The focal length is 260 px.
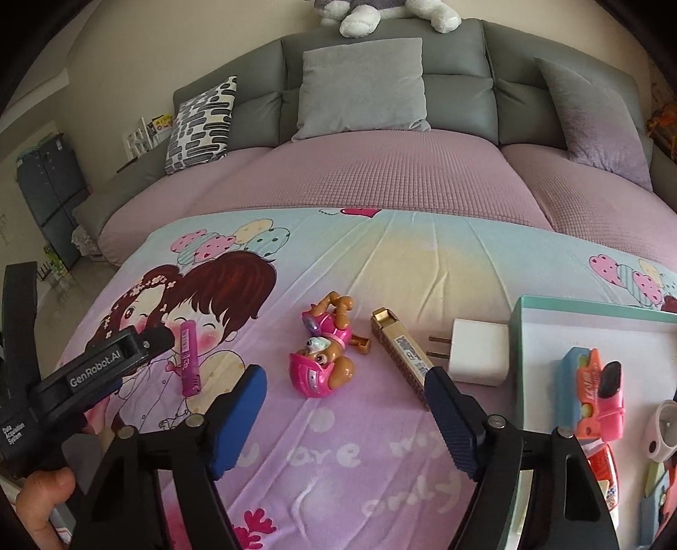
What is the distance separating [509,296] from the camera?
0.20 metres

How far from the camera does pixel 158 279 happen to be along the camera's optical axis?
0.30 m

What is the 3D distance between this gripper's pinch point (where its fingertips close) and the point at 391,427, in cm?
6.0

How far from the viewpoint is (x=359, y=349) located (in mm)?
189

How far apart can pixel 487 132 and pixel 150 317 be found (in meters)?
0.96

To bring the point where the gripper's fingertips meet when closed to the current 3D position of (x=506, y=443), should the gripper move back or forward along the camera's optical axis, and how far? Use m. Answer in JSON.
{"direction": "back", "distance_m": 0.073}

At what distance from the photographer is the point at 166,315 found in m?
0.25

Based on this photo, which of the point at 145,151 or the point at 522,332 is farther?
the point at 145,151

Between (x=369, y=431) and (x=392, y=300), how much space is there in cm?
10.9

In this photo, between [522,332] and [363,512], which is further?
[522,332]

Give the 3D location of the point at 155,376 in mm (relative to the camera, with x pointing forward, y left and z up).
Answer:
(204, 190, -79)

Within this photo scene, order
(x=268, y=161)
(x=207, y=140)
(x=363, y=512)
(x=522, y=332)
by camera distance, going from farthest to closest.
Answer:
1. (x=207, y=140)
2. (x=268, y=161)
3. (x=522, y=332)
4. (x=363, y=512)

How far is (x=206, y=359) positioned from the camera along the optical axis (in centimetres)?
21.0

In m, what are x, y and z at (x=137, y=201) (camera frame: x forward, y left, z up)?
(0.770, 0.852, 0.405)

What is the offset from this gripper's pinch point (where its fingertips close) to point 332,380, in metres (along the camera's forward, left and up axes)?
(0.028, 0.008, -0.015)

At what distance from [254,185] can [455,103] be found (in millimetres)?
653

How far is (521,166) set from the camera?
1.568 feet

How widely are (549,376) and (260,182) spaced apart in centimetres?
56.4

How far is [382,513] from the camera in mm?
115

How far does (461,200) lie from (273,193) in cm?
32.4

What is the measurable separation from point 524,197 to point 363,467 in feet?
1.47

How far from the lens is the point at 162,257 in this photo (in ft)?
1.11

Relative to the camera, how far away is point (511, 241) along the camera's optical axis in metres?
0.24

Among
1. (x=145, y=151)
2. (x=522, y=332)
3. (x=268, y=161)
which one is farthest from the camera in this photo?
(x=145, y=151)

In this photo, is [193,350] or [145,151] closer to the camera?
[193,350]

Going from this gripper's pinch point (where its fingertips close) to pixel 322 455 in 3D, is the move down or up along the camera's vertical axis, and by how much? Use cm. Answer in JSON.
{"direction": "down", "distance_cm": 6.5}

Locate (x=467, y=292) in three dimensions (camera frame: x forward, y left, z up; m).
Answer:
(0.208, -0.108, 0.005)
